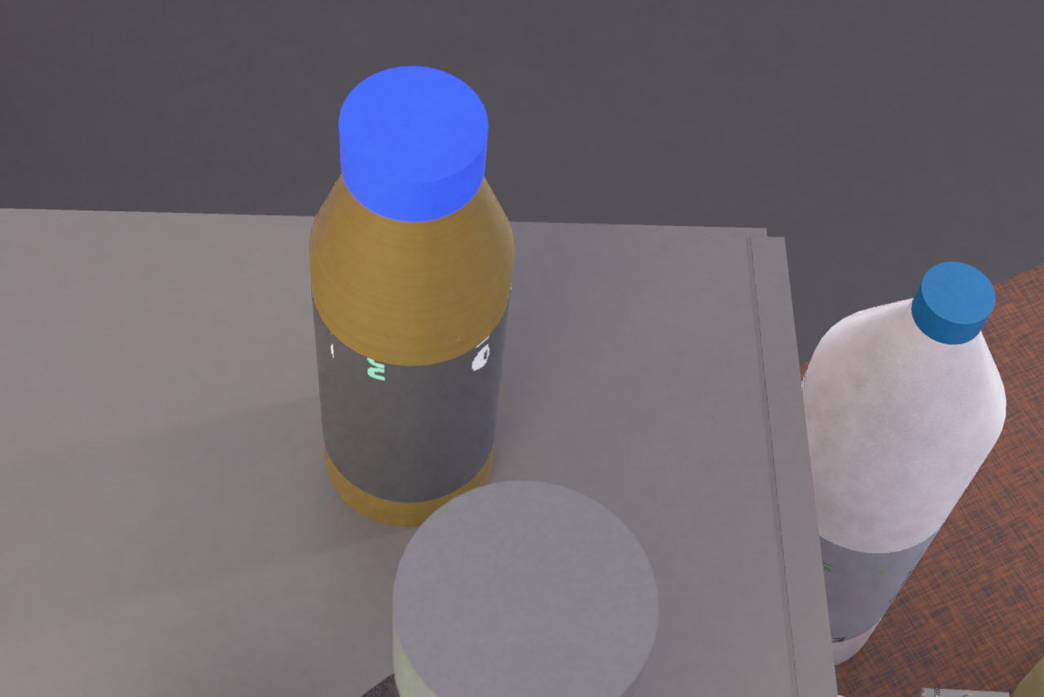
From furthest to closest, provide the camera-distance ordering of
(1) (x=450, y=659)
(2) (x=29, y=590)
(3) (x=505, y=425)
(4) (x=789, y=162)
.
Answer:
(4) (x=789, y=162)
(3) (x=505, y=425)
(2) (x=29, y=590)
(1) (x=450, y=659)

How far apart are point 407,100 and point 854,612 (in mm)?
572

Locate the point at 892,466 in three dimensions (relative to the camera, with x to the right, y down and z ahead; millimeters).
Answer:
(159, 50, 714)

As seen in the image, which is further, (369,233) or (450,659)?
(369,233)

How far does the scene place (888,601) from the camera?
33.78 inches

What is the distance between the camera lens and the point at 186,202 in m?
1.79

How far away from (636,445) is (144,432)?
135 mm

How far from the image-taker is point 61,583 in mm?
430

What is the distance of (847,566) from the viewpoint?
0.80 m

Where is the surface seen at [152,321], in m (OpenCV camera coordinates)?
(-0.105, -0.007, 0.472)

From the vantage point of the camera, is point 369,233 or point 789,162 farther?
point 789,162

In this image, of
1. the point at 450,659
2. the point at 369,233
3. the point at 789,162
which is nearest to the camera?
the point at 450,659

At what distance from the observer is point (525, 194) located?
71.81 inches

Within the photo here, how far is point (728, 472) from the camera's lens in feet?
1.51

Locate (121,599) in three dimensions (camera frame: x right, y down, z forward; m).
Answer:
(-0.103, 0.064, 0.429)

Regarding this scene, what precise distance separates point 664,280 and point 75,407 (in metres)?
0.17

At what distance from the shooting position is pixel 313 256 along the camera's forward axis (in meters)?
0.37

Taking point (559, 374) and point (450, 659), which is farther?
point (559, 374)

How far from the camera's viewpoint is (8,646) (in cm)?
42.0

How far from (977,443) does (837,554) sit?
10.4cm

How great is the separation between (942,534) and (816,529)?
0.54 metres

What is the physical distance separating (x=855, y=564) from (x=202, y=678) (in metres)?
0.45

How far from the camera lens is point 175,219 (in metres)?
0.49
